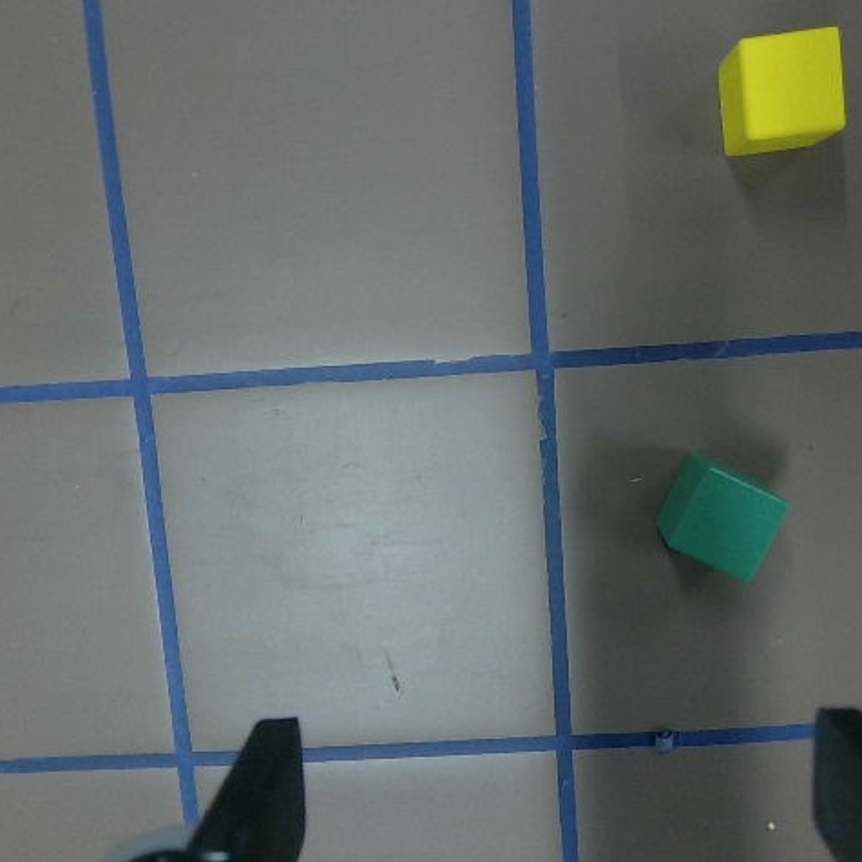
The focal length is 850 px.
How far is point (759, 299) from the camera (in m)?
0.486
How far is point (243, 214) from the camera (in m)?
0.484
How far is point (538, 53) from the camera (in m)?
0.460
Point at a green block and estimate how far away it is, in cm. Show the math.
Pixel: (723, 518)
Opposite edges: (666, 493), (772, 544)
Apparent size = sqrt((772 - 666)**2 + (544 - 493)**2) = 118 px
True size ~ 6.6 cm
Depth = focal length * true size / apparent size = 850 * 6.6 / 118 = 47.5 cm
